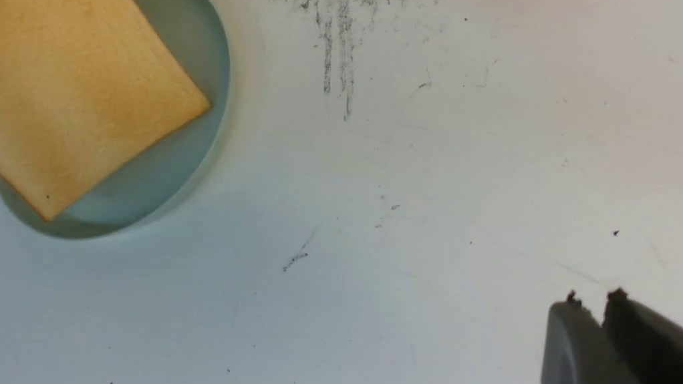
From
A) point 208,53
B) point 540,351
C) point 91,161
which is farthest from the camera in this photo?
point 208,53

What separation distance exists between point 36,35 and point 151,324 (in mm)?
170

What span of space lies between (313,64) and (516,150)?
13.3cm

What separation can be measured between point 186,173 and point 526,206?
0.201 m

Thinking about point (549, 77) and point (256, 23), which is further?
point (256, 23)

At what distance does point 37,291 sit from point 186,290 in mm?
111

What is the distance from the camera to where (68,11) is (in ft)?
1.078

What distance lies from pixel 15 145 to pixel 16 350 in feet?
0.443

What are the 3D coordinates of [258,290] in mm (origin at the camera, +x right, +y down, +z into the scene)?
(-46, 55, 337)

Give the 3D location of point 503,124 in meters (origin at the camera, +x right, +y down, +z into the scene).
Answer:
(0.084, -0.035, 0.314)

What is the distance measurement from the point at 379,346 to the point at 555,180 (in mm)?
120

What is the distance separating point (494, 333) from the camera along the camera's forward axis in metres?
0.286

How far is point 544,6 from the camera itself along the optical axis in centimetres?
32.4

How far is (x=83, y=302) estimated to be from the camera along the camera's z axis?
14.83 inches

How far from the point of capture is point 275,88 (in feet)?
1.218

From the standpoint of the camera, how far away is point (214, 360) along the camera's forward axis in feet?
1.095

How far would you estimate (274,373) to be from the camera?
0.320 m

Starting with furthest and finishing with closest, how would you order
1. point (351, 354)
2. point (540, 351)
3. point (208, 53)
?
point (208, 53), point (351, 354), point (540, 351)

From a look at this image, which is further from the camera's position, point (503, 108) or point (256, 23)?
point (256, 23)

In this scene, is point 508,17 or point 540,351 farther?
point 508,17

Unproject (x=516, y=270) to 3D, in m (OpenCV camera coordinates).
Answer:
(0.084, 0.038, 0.291)

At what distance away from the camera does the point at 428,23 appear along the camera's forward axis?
34.6 cm

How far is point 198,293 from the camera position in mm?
350
